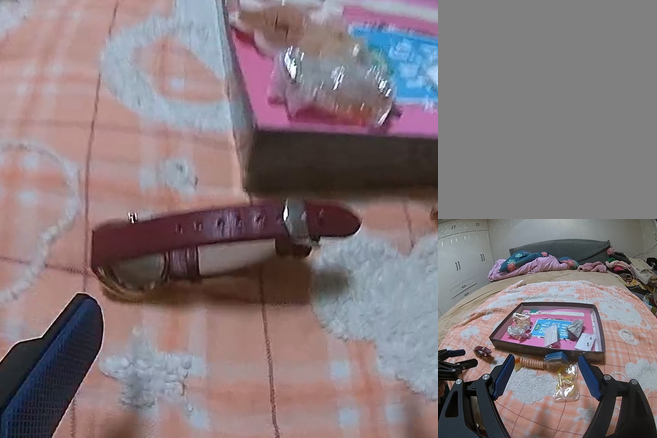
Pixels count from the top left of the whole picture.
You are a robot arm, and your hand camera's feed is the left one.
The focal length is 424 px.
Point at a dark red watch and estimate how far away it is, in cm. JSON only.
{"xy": [216, 239], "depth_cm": 14.4}
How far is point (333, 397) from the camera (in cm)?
14.9
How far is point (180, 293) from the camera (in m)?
0.164
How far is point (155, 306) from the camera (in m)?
0.159
